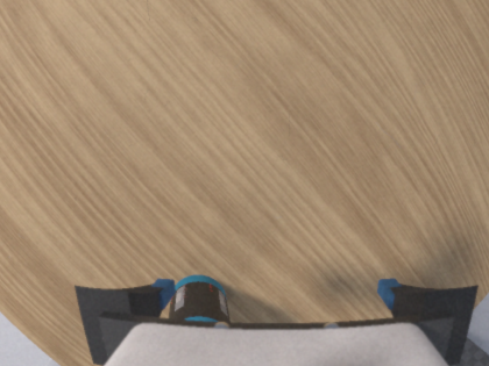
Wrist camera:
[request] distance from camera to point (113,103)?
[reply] Approx. 276 millimetres.
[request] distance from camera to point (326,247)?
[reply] Approx. 327 millimetres.
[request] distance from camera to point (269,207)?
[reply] Approx. 312 millimetres.
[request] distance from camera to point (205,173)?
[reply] Approx. 298 millimetres.
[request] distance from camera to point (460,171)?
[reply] Approx. 335 millimetres.
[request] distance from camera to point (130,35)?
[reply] Approx. 266 millimetres.
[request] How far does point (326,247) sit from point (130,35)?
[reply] Approx. 283 millimetres.
